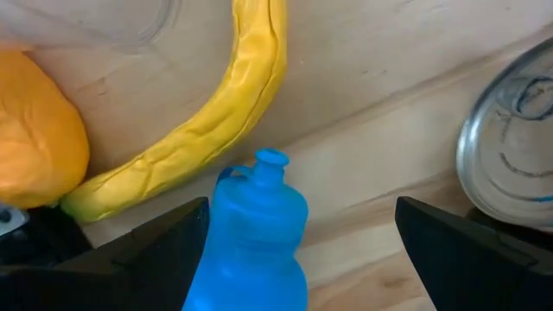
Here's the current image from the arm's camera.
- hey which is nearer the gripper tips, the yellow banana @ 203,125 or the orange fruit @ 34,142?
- the yellow banana
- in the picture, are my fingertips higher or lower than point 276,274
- higher
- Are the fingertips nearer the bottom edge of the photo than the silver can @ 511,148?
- yes
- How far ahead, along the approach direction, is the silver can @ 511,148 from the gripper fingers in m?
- 0.03 metres
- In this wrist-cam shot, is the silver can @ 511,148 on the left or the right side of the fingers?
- right
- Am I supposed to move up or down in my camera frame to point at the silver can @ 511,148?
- up
